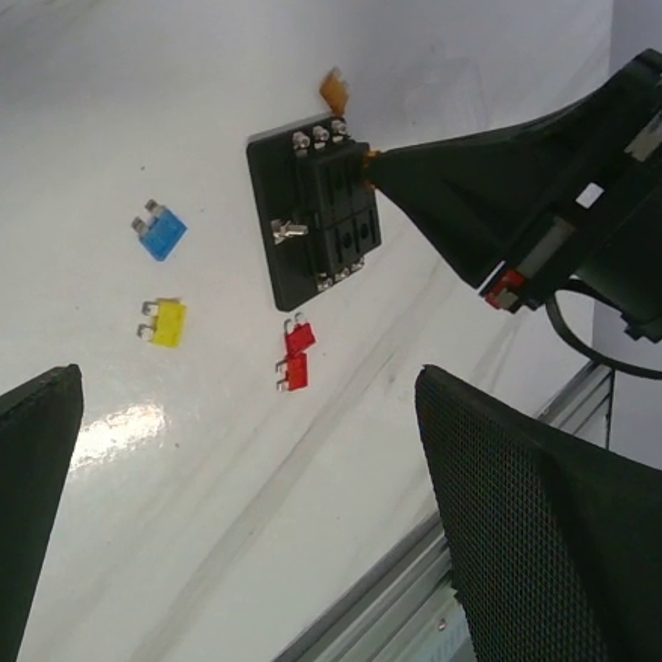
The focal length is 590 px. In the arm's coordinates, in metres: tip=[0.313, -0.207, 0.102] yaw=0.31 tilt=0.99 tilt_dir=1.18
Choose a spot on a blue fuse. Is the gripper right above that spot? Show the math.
Blue fuse: pixel (162, 232)
Where the gripper would land: (50, 316)
Offset right in the image ≈ 0.049 m
Offset up in the image ≈ 0.028 m
Image right, in the arm's axes = (cos(yaw), sin(yaw)) = (cos(0.31), sin(0.31)) = (0.952, 0.305)
Image up, in the arm's axes = (-sin(yaw), cos(yaw)) = (-0.305, 0.952)
Move = offset right × image right + offset up × image up = 0.049 × (0.952, 0.305) + 0.028 × (-0.305, 0.952) = (0.038, 0.042) m
Target = tip + move = (0.313, -0.207) + (0.038, 0.042) = (0.351, -0.165) m
Distance to move = √(0.038² + 0.042²) = 0.057 m
Lined up (within 0.02 m)? 0.057 ≥ 0.02, so no
